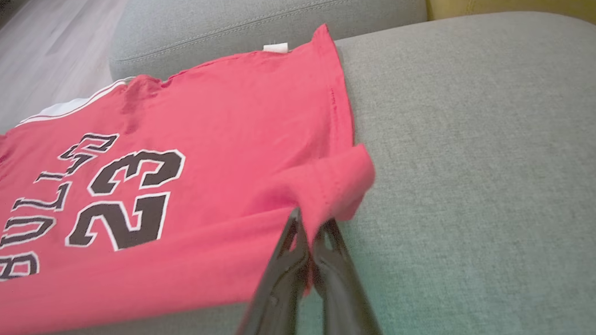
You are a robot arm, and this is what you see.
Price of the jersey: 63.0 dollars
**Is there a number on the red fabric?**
Yes, there is.

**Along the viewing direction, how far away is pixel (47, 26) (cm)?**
171.7

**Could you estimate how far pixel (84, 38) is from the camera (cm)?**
146.0

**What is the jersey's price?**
63.0 dollars

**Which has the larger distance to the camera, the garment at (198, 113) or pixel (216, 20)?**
pixel (216, 20)

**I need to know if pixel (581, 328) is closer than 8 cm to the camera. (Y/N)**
N

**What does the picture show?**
A dark gripper holds the edge of a red Bulls number 23 jersey lying on a grey-green upholstered surface.

